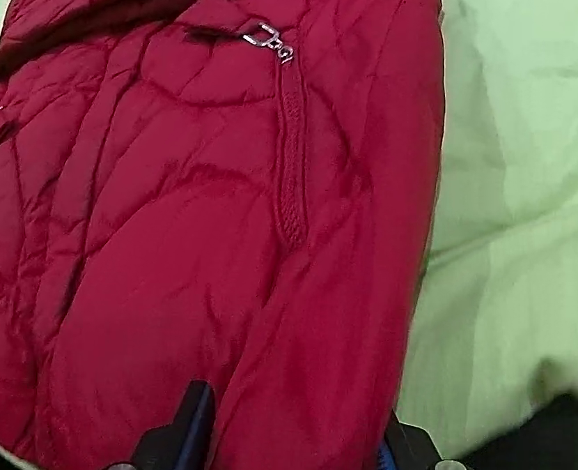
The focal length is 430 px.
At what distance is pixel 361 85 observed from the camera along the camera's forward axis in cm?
17.7

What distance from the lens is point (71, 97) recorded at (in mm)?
295

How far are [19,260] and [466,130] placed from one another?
0.927 ft

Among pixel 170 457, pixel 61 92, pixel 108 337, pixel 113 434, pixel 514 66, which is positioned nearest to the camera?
pixel 170 457

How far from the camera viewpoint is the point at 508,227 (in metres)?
0.163

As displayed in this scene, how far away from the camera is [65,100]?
11.60 inches

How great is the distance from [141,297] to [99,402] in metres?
0.049

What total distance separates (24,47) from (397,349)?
16.72 inches

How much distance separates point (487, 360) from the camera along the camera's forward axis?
11.3 cm

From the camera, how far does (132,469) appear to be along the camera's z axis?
0.234 ft

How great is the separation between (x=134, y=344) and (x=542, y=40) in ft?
0.910

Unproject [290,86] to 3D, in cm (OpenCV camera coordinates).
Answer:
(0.1, -8.0, 22.2)

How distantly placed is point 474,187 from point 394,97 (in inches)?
2.21

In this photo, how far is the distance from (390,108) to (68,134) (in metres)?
0.234

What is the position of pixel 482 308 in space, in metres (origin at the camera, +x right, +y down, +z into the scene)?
(0.061, 0.022, 0.124)

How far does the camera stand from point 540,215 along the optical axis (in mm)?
162

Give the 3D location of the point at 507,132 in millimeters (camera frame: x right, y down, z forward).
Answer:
(106, -53, 188)

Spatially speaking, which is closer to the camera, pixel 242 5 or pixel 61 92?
pixel 242 5

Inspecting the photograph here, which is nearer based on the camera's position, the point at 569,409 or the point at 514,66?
the point at 569,409

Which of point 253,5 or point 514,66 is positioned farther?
point 253,5

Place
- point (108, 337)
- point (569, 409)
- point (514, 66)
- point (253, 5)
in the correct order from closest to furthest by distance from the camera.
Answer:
1. point (569, 409)
2. point (108, 337)
3. point (514, 66)
4. point (253, 5)

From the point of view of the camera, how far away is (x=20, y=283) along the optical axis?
243 millimetres

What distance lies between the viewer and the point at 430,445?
8.4 centimetres
